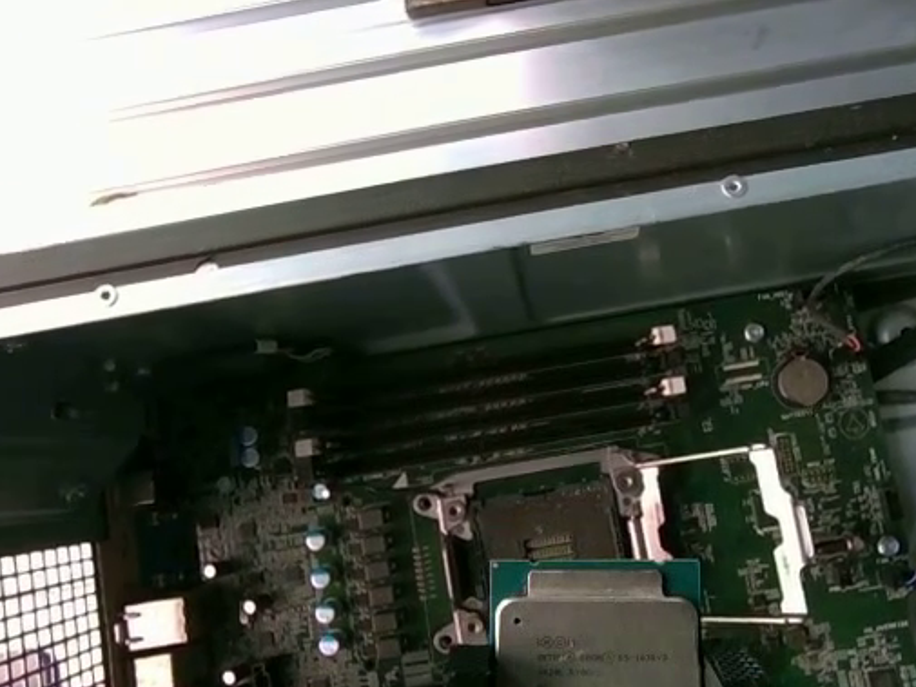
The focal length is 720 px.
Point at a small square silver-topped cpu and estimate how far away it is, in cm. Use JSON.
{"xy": [599, 667], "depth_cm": 14.3}
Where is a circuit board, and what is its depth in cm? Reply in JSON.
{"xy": [312, 477], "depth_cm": 28.5}
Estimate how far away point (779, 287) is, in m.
0.302
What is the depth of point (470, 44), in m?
0.339
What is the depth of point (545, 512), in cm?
29.1
